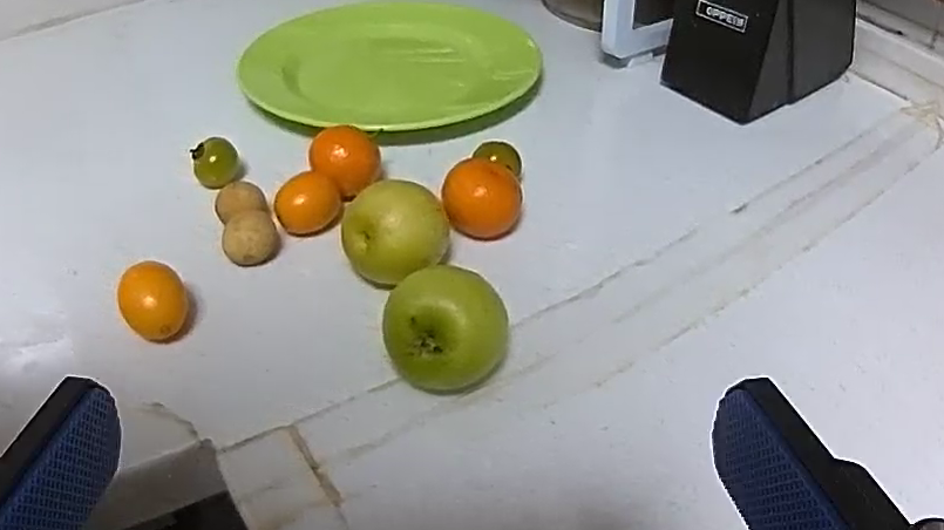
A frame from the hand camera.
left or right: which way does the black knife block at (761, 34) go to reach the green apple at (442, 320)? Left.
From the black knife block at (761, 34), in which camera directions and by how much does the orange at (481, 198) lie? Left/right, up/down, forward/back please. Left 19.8 cm, down 10.4 cm, back 8.1 cm.
Is the green apple too wide to fit between gripper fingers opened all the way to 2.9 cm? Write 1 for yes and 0 for no. 1
To get the lime-green plate at (378, 66) over to the orange at (481, 198), would it have to move closer to the camera or farther from the camera? Closer.
Seen in the photo, is the black knife block at (761, 34) positioned left or right of the lime-green plate at (378, 66)? Right.
Judging by depth from the camera, is the black knife block at (761, 34) farther or closer than the green apple? Farther.
